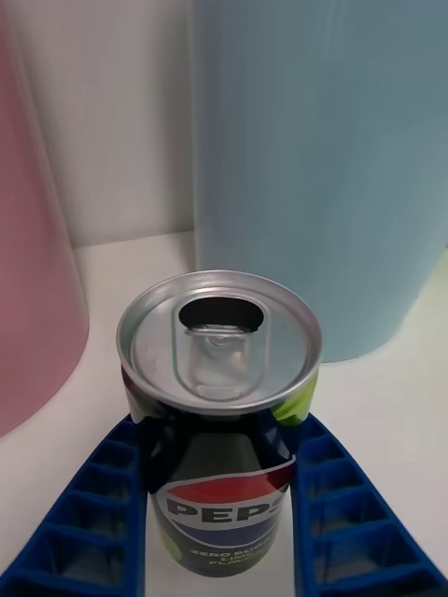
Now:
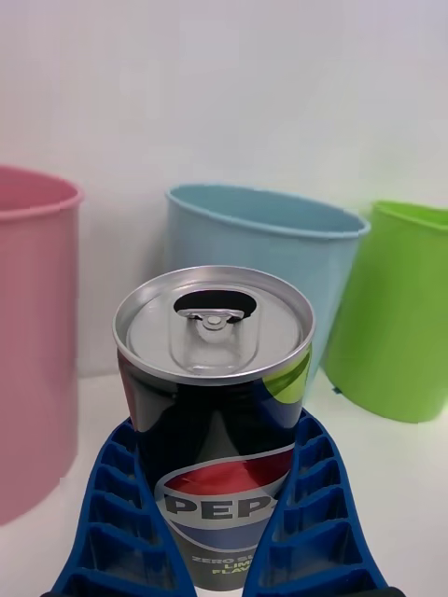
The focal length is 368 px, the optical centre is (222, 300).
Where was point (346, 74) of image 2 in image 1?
out of view
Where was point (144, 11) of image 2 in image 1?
out of view
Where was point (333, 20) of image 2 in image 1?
out of view
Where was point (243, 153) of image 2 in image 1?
out of view
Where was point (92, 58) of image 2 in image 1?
out of view
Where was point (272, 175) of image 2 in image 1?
out of view
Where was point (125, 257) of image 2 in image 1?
[123, 29]
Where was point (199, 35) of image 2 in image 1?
out of view
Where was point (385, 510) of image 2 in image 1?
out of view
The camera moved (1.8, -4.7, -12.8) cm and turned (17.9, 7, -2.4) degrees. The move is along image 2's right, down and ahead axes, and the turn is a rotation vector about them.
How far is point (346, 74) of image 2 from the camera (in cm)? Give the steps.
Match in image 1: out of view, so can't triangulate
Depth ≈ 36.6 cm
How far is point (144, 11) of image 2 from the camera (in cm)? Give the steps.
Match in image 1: out of view, so can't triangulate
Depth ≈ 28.6 cm
